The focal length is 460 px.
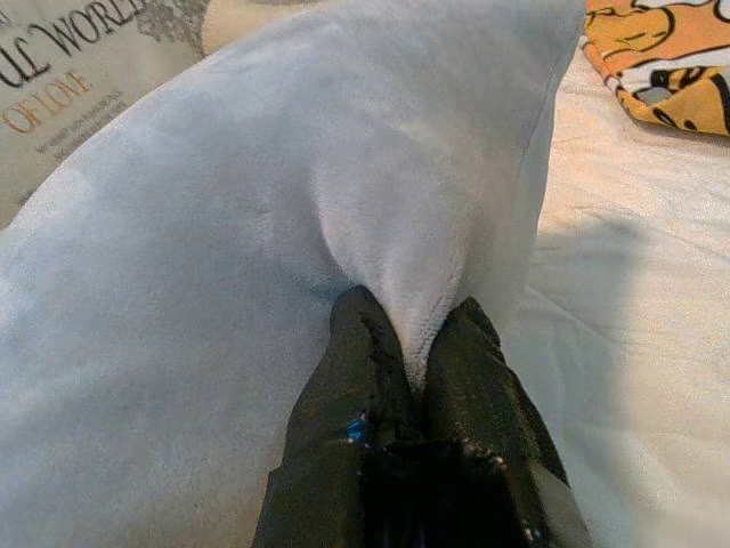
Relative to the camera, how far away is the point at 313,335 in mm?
99

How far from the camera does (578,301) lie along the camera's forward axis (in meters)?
0.30

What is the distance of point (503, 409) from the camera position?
2.53 inches

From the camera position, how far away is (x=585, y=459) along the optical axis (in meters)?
0.23

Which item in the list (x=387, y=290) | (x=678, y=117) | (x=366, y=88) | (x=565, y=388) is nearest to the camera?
(x=387, y=290)

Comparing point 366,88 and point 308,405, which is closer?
point 308,405

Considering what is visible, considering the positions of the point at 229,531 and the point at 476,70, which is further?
the point at 476,70

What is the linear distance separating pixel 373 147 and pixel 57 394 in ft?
0.27

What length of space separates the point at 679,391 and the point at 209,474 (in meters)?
0.24

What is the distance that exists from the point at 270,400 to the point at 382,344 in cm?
3.2

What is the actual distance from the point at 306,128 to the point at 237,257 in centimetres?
3.5

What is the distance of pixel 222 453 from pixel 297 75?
9.2 centimetres

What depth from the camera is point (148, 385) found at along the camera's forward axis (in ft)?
0.30

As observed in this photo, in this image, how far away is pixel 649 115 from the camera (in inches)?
15.37

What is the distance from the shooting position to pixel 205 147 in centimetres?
11.2

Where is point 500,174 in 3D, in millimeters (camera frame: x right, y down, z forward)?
(37, -27, 127)

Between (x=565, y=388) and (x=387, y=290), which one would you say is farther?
(x=565, y=388)

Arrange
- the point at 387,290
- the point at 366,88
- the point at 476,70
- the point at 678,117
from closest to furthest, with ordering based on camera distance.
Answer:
1. the point at 387,290
2. the point at 366,88
3. the point at 476,70
4. the point at 678,117

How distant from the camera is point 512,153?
0.14m

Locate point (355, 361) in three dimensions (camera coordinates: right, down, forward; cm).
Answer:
(-0.2, 1.4, 7.0)

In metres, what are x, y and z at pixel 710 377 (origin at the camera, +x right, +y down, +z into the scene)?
(0.172, 0.053, 0.232)

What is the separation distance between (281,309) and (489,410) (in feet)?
0.17

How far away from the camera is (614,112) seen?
442 mm
